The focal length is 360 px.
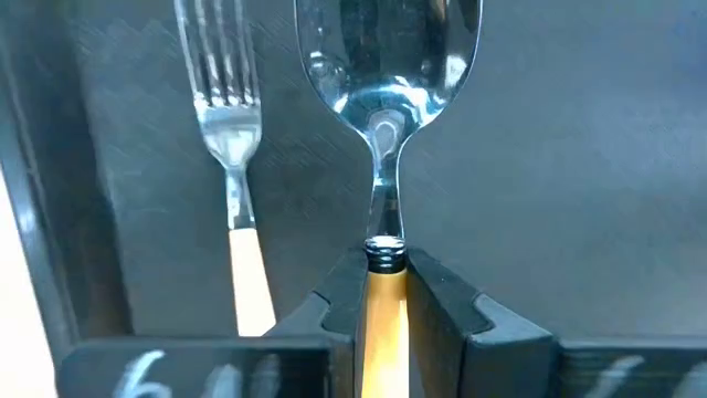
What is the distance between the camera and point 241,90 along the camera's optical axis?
0.141 meters

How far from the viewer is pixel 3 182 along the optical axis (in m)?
0.118

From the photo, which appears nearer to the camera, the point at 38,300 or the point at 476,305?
the point at 476,305

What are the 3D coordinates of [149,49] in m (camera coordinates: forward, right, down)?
(0.133, -0.077, -0.057)

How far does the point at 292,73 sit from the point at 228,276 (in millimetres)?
90

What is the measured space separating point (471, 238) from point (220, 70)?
0.445ft

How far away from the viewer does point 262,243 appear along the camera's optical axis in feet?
0.510

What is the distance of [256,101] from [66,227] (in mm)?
85

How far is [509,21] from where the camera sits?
0.162 meters

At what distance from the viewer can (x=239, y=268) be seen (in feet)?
0.478

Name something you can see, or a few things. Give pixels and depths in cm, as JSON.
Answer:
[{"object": "spoon", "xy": [387, 67], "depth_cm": 9.8}, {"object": "fork", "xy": [233, 132], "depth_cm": 14.1}]

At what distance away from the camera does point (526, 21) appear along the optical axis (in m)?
0.163

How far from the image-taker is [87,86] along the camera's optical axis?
0.130 m

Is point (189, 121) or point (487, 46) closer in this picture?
point (189, 121)

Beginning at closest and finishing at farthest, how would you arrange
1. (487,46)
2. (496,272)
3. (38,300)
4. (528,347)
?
(528,347)
(38,300)
(487,46)
(496,272)

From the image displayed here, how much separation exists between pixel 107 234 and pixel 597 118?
0.232 m

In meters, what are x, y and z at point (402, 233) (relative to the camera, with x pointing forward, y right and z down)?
(0.099, 0.013, 0.009)

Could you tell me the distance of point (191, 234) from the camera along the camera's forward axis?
0.487ft
